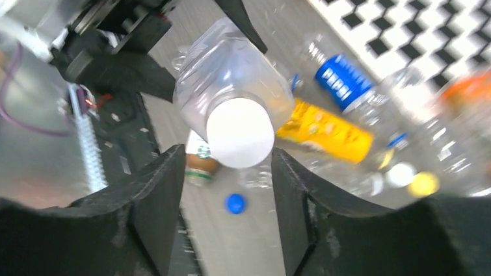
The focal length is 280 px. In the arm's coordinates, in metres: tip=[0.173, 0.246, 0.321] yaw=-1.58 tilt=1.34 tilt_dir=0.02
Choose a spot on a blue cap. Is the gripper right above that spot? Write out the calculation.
Blue cap: pixel (235, 202)
Where the gripper would land: (231, 165)
Error right in the image ≈ -0.027 m
Error up in the image ≈ 0.027 m (measured parallel to the ground, though from here the point appears below the landing spot)
Image right, in the arm's axes = (cos(yaw), sin(yaw)) = (cos(-1.58), sin(-1.58)) = (-0.009, -1.000)
Image up, in the arm's axes = (-sin(yaw), cos(yaw)) = (1.000, -0.009)
Move = error right · image right + error up · image up = -0.027 · (-0.009, -1.000) + 0.027 · (1.000, -0.009) = (0.027, 0.027) m
Target = tip + move = (0.173, 0.246) + (0.027, 0.027) = (0.200, 0.273) m
Length of the move = √(0.027² + 0.027²) = 0.038 m
Lined up (within 0.02 m)? 0.038 ≥ 0.02, so no
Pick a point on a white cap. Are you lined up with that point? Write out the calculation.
White cap: pixel (239, 126)
Where the gripper would land: (231, 165)
Error right in the image ≈ 0.006 m
Error up in the image ≈ 0.019 m
Image right, in the arm's axes = (cos(yaw), sin(yaw)) = (cos(-1.58), sin(-1.58)) = (-0.009, -1.000)
Image up, in the arm's axes = (-sin(yaw), cos(yaw)) = (1.000, -0.009)
Move = error right · image right + error up · image up = 0.006 · (-0.009, -1.000) + 0.019 · (1.000, -0.009) = (0.019, -0.006) m
Target = tip + move = (0.173, 0.246) + (0.019, -0.006) = (0.192, 0.240) m
Length of the move = √(0.019² + (-0.006)²) = 0.01992 m
Lined up (within 0.02 m)? 0.01992 < 0.02, so yes
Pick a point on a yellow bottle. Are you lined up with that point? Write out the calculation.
Yellow bottle: pixel (316, 128)
Where the gripper would land: (231, 165)
Error right in the image ≈ 0.094 m
Error up in the image ≈ 0.115 m
Image right, in the arm's axes = (cos(yaw), sin(yaw)) = (cos(-1.58), sin(-1.58)) = (-0.009, -1.000)
Image up, in the arm's axes = (-sin(yaw), cos(yaw)) = (1.000, -0.009)
Move = error right · image right + error up · image up = 0.094 · (-0.009, -1.000) + 0.115 · (1.000, -0.009) = (0.114, -0.095) m
Target = tip + move = (0.173, 0.246) + (0.114, -0.095) = (0.287, 0.151) m
Length of the move = √(0.114² + (-0.095)²) = 0.148 m
Lined up (within 0.02 m)? 0.148 ≥ 0.02, so no
